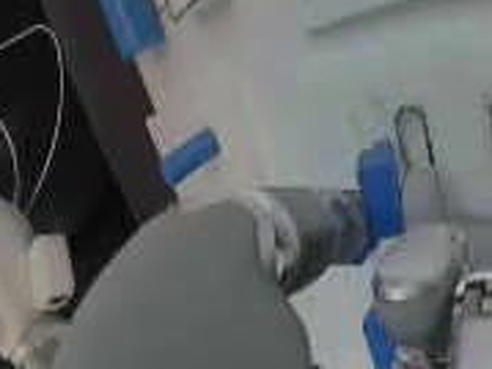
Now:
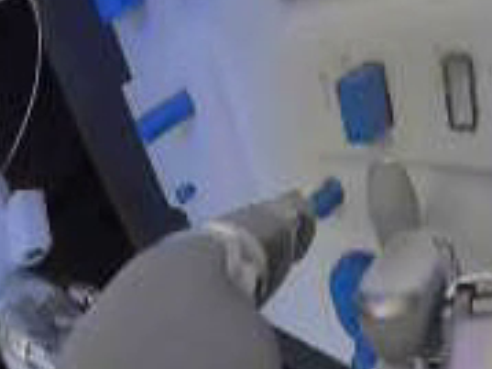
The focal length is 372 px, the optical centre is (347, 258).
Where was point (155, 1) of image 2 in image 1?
[175, 37]
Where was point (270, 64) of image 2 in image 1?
[298, 105]
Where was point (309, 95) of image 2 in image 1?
[341, 139]
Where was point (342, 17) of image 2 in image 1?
[376, 57]
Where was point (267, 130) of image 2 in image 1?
[297, 173]
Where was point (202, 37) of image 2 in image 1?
[225, 75]
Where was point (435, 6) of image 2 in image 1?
[482, 46]
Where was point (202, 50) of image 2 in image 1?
[225, 89]
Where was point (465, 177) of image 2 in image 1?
out of view
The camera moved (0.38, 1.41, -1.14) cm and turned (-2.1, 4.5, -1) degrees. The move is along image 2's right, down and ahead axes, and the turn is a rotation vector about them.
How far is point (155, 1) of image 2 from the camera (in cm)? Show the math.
In image 1: (175, 37)
Lens distortion: too large to triangulate
Estimated depth ≈ 21.1 cm
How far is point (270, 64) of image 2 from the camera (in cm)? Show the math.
In image 1: (298, 105)
Lens distortion: too large to triangulate
Estimated depth ≈ 18.0 cm
